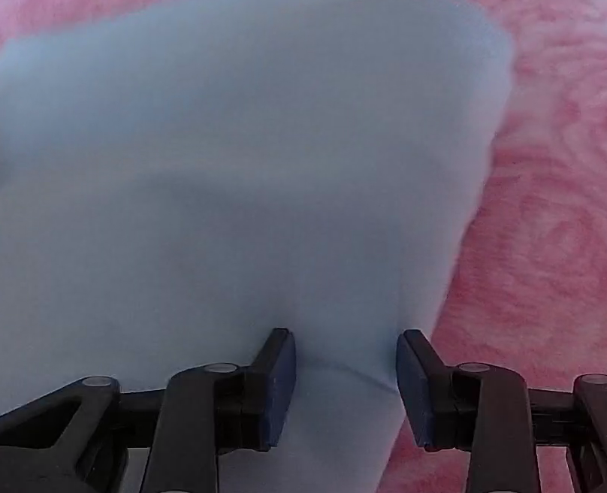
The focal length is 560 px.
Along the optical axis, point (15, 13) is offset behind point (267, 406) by 11.5 inches.
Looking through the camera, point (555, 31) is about 11.4 inches away.
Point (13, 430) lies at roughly 2.9 inches from the camera.
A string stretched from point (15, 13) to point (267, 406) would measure 16.9 inches.
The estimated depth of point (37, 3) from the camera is 15.4 inches.
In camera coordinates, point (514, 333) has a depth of 7.0 inches.
